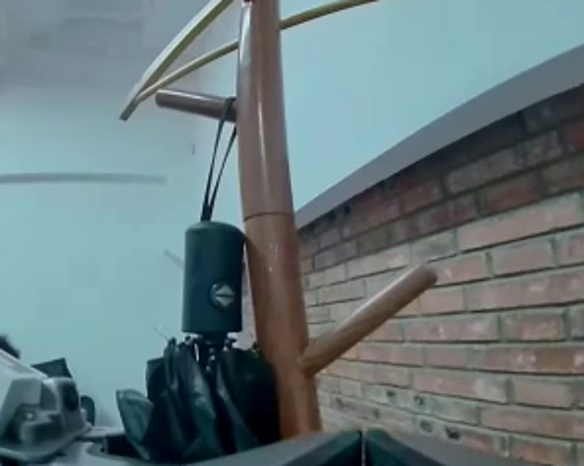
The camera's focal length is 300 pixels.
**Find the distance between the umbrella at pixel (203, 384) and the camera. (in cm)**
~14.2 centimeters.

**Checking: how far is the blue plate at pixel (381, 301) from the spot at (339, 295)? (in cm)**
Not in frame.

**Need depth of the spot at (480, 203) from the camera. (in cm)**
~47.4 centimeters.

